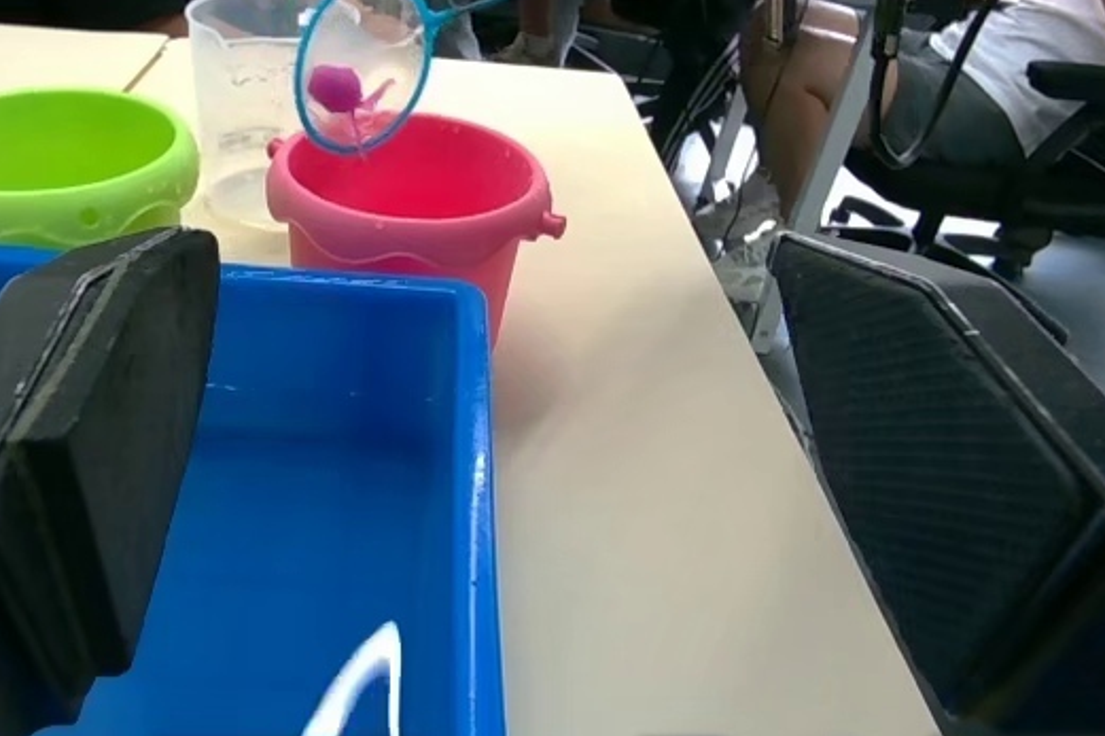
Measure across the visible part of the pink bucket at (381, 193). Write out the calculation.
True size ≈ 10.6 cm
Edge pixels: (270, 152), (519, 245)
Size in pixels = sqrt((519 - 270)^2 + (245 - 152)^2) = 266 px
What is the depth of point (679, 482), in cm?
31.4
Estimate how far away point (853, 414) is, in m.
0.080
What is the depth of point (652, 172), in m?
0.547
